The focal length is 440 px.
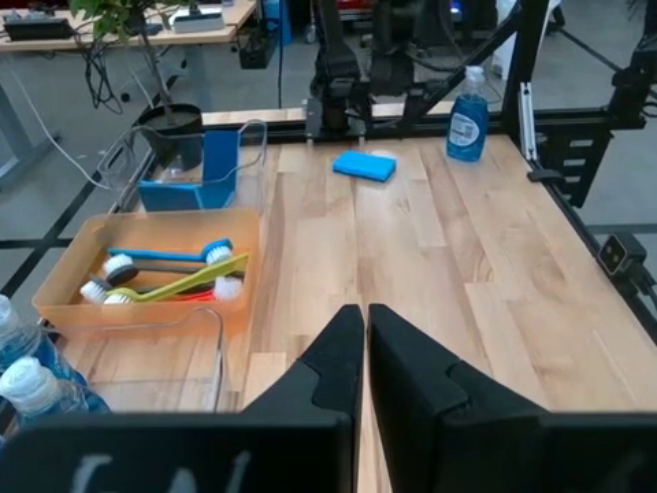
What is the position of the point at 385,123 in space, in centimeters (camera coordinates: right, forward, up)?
(12.1, 95.1, 26.2)

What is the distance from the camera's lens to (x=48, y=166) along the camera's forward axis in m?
2.726

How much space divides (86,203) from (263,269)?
2133 millimetres

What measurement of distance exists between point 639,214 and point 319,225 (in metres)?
2.055

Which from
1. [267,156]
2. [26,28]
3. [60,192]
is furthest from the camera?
[60,192]

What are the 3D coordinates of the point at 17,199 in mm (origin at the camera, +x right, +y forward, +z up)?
(-1735, 2440, 263)

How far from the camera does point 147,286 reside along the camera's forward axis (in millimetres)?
610

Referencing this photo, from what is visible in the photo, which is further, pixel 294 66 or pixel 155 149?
pixel 294 66

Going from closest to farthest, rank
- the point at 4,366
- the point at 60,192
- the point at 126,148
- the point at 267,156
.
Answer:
the point at 4,366 < the point at 126,148 < the point at 267,156 < the point at 60,192

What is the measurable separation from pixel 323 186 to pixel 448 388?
0.751 m

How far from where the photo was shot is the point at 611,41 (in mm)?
4080

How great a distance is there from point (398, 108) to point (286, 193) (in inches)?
15.92

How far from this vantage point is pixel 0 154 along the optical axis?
2.867 meters

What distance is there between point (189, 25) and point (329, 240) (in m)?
1.796

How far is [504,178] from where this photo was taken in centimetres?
80.2

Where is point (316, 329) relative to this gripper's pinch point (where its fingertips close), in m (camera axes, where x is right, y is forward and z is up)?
(-0.024, 0.440, -0.083)

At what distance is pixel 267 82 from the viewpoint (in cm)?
343.3

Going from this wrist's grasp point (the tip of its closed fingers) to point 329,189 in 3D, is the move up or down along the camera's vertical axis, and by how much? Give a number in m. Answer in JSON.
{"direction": "up", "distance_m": 0.122}

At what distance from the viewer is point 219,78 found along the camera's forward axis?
354.8cm

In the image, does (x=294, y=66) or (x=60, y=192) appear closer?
(x=60, y=192)

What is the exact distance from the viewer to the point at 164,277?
24.59 inches

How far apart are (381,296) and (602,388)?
10.51 inches

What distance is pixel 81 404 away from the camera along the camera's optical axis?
361mm

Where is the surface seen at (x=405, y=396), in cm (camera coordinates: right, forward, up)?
(1.2, 6.9, -2.4)

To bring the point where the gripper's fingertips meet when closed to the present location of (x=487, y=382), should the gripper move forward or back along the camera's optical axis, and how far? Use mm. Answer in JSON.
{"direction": "back", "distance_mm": 44}

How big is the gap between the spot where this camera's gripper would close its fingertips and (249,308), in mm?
471
